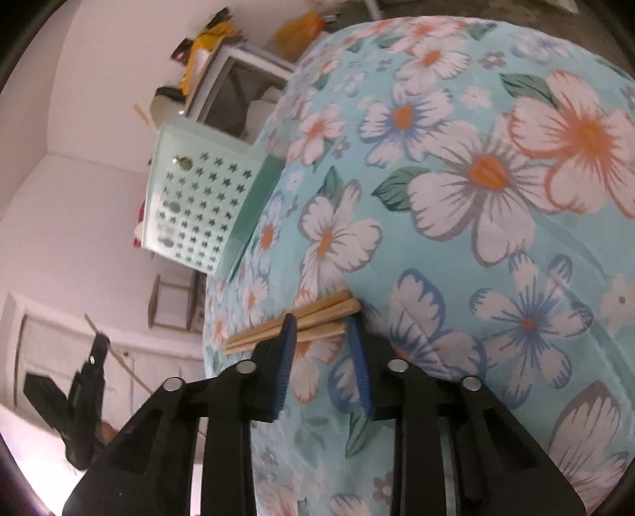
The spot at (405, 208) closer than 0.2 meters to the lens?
yes
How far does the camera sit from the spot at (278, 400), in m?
~0.071 meters
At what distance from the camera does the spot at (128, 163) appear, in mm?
~1762 millimeters
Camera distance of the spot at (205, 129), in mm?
~200 millimeters
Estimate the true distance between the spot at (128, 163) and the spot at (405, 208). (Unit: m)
~2.826 meters
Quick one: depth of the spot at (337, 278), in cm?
~12.3 centimeters
